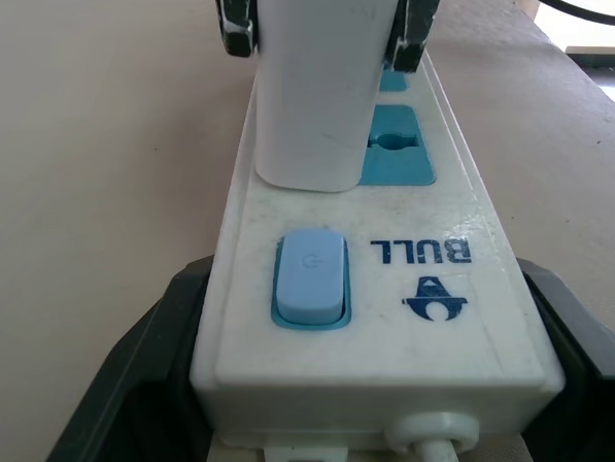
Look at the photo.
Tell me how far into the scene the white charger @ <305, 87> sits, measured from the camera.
7.4 cm

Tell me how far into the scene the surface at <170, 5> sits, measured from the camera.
24.3 cm

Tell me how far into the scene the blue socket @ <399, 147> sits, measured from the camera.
10.3 cm

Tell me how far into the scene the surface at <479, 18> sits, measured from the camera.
24.4 cm

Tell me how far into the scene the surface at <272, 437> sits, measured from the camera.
7.4 cm

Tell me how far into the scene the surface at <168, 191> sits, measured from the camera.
13.8 cm

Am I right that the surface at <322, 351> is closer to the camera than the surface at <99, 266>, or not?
yes

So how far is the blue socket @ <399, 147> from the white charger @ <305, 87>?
3.8 cm

